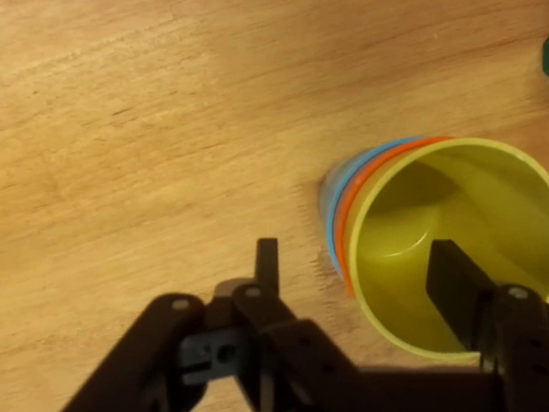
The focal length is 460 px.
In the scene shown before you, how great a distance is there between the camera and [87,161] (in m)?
0.265

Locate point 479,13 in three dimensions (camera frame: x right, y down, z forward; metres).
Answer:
(0.116, -0.110, 0.265)

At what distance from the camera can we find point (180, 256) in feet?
0.911

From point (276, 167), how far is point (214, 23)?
8.7 centimetres

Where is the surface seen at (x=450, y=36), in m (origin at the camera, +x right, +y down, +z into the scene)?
(0.101, -0.097, 0.266)

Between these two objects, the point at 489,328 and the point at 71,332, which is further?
the point at 71,332

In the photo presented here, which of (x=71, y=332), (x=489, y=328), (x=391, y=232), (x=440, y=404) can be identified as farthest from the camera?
(x=71, y=332)

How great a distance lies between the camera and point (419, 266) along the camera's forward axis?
237 mm

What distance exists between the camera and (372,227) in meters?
0.251

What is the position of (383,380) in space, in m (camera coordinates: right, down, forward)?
(0.022, 0.035, 0.091)

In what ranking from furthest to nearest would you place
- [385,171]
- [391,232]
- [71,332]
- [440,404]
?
[71,332], [391,232], [385,171], [440,404]

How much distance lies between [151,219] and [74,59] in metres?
0.099

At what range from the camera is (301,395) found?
83 mm

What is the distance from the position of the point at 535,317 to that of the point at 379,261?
0.452 feet

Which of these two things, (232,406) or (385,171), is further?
(232,406)

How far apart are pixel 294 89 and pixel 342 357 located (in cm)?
19.9

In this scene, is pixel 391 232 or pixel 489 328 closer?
pixel 489 328

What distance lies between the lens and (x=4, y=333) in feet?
0.913

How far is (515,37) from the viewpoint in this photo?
269mm

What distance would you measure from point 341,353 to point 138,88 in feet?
0.698

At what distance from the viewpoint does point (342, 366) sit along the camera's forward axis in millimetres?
88

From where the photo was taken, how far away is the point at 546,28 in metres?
0.269

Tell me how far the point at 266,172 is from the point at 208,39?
8.1 cm
